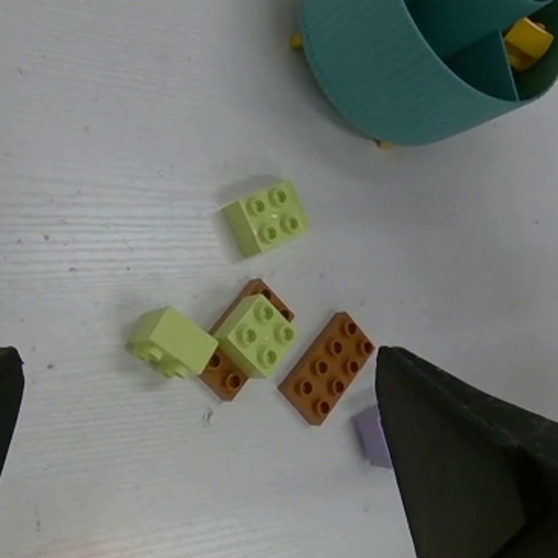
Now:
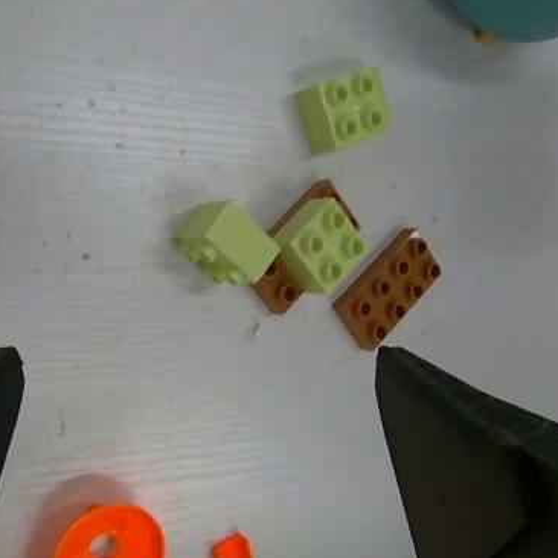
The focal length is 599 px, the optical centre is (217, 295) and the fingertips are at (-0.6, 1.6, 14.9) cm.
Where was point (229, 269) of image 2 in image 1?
[175, 365]
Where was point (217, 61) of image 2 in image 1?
[151, 191]
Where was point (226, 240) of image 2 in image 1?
[168, 340]
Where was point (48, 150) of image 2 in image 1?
[11, 279]
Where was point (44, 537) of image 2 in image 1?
out of view
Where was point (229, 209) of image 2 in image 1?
[169, 313]
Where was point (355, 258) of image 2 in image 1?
[288, 343]
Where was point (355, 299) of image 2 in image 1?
[298, 380]
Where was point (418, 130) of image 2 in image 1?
[336, 227]
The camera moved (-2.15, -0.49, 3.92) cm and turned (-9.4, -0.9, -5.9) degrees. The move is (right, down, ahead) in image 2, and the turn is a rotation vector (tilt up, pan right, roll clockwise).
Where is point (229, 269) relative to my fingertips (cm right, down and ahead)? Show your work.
In image 1: (175, 365)
Lens distortion: small
With the camera's turn undone = (175, 365) rotated by (9.4, 0.9, 5.9) degrees = (183, 262)
Parallax in x = 183 - 229 = -46 px
Pixels from centre = 183 - 217 = -34 px
Depth = (focal length × move right - pixels from centre × move ahead) / parallax = (599 × (-2.15) - (-34) × 3.92) / (-46) = (-1287.85 - (-133.28)) / (-46) = -1154.57 / (-46) = 25.1 cm
Right of the camera = (x - centre x) × depth / focal length = (229 - 217) × 25.1 / 599 = 0.5 cm
Down from the camera = (y - centre y) × depth / focal length = (269 - 295) × 25.1 / 599 = -1.1 cm
From the fingertips = (right, down, depth) - fingertips = (0.5, -1.1, 25.1) - (-0.6, 1.6, 14.9) = (1.1, -2.7, 10.2) cm
Between the fingers? no
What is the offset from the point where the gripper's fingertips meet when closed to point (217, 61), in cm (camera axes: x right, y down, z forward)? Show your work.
In image 1: (151, 191)
Lens distortion: small
With the camera's turn undone = (151, 191) rotated by (9.4, 0.9, 5.9) degrees = (175, 80)
Parallax in x = 175 - 217 = -42 px
Pixels from centre = 175 - 217 = -42 px
Depth = (focal length × move right - pixels from centre × move ahead) / parallax = (599 × (-2.15) - (-42) × 3.92) / (-42) = (-1287.85 - (-164.64)) / (-42) = -1123.21 / (-42) = 26.7 cm
Right of the camera = (x - centre x) × depth / focal length = (217 - 217) × 26.7 / 599 = 0.0 cm
Down from the camera = (y - centre y) × depth / focal length = (61 - 295) × 26.7 / 599 = -10.4 cm
From the fingertips = (right, down, depth) - fingertips = (0.0, -10.4, 26.7) - (-0.6, 1.6, 14.9) = (0.6, -12.0, 11.8) cm
Between the fingers? no
